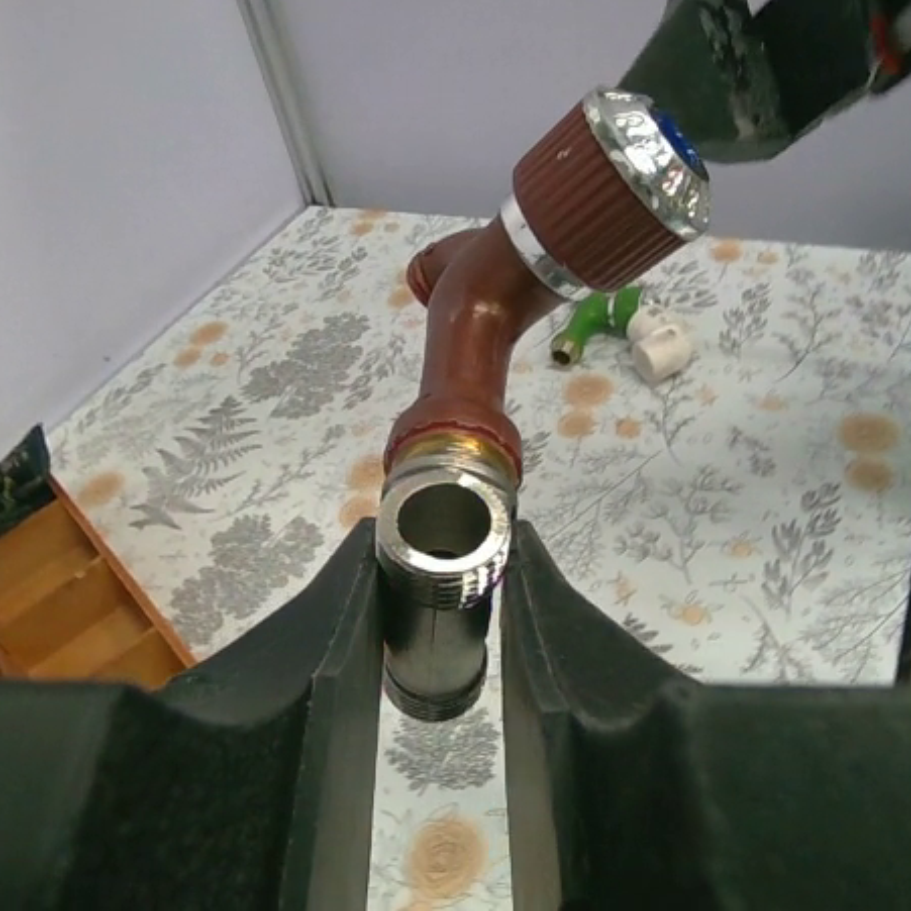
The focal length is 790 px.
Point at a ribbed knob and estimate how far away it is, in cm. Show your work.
Pixel: (611, 188)
Opposite edges: (536, 238), (681, 139)
Size in pixels = √((681 − 536)² + (238 − 139)²) = 176 px
True size ≈ 3.4 cm
Distance from the camera = focal length × true size / size in pixels = 790 × 3.4 / 176 = 15.3 cm
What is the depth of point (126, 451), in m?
0.680
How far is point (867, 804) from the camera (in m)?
0.032
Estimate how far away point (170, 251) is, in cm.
84.2
